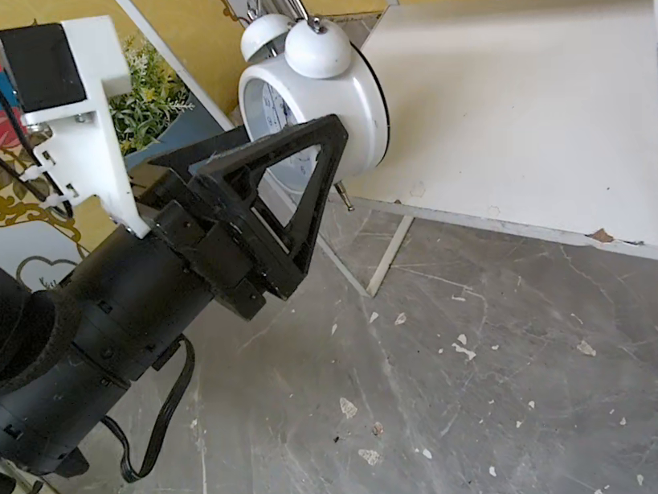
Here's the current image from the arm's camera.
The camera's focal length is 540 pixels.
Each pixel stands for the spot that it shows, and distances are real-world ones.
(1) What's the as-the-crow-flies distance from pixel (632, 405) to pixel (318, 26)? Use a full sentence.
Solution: The vector from pixel (632, 405) to pixel (318, 26) has a length of 32 cm.
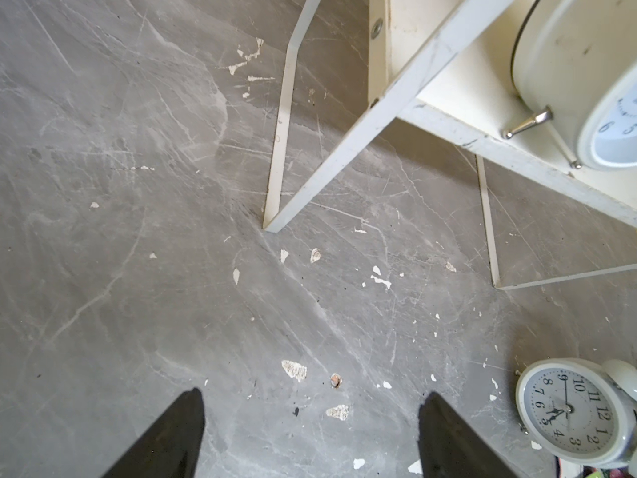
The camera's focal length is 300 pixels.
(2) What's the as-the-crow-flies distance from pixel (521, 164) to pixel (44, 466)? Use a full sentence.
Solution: The vector from pixel (521, 164) to pixel (44, 466) has a length of 29 cm.
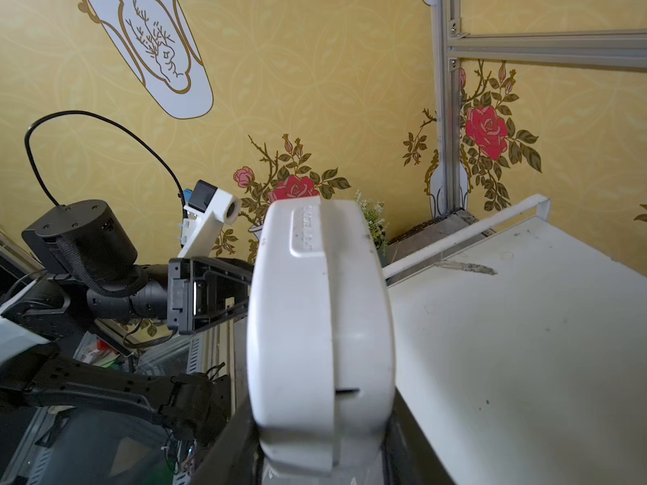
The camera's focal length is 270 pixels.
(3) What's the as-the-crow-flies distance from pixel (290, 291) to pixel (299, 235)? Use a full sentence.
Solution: The vector from pixel (290, 291) to pixel (299, 235) has a length of 2 cm.
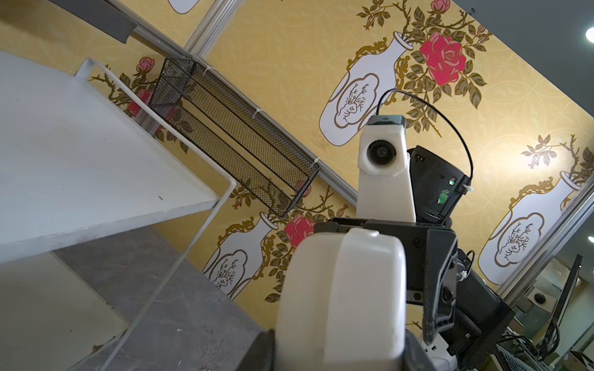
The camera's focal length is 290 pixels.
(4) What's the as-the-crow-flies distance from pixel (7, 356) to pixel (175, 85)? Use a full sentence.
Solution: The vector from pixel (7, 356) to pixel (175, 85) has a length of 69 cm.
